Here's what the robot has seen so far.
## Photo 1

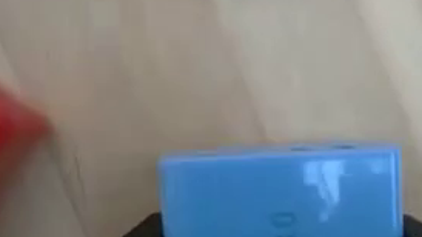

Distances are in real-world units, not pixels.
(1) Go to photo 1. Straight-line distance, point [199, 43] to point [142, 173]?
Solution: The estimated distance from point [142, 173] to point [199, 43] is 1.3 inches.
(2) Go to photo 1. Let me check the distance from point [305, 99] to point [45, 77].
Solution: The 3D distance between point [305, 99] and point [45, 77] comes to 2.4 inches.
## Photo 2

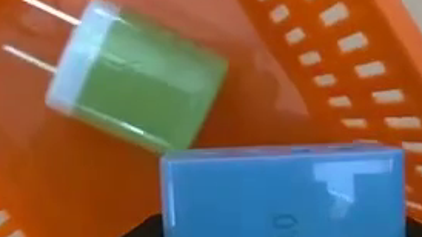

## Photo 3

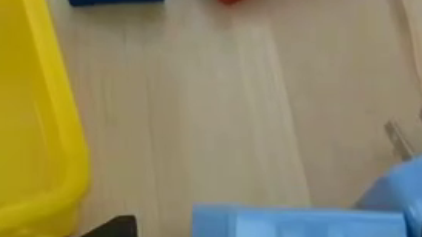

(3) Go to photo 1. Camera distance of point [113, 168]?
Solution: The distance between the lens and point [113, 168] is 4.7 inches.
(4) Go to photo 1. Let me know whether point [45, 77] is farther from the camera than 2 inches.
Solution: yes
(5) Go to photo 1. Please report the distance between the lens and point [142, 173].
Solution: In camera coordinates, point [142, 173] has a depth of 4.7 inches.
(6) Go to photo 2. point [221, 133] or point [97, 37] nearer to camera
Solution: Checking point [221, 133] against point [97, 37], the one with less depth is point [97, 37].
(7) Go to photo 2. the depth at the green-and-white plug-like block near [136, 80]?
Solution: Looking through the camera, the green-and-white plug-like block near [136, 80] is about 5.0 inches away.
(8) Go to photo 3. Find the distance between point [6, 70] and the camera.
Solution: The camera depth at point [6, 70] is 6.8 inches.
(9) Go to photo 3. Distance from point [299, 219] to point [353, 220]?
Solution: Taking depth into account, point [353, 220] and point [299, 219] are 0.6 inches apart.
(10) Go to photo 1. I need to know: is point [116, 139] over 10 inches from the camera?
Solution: no
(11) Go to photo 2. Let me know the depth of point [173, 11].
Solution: The distance from the camera to point [173, 11] comes out to 5.6 inches.
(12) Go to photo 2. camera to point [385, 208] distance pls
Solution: The distance between the lens and point [385, 208] is 3.4 inches.
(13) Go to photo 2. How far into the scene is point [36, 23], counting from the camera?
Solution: The camera is separated from point [36, 23] by 5.6 inches.
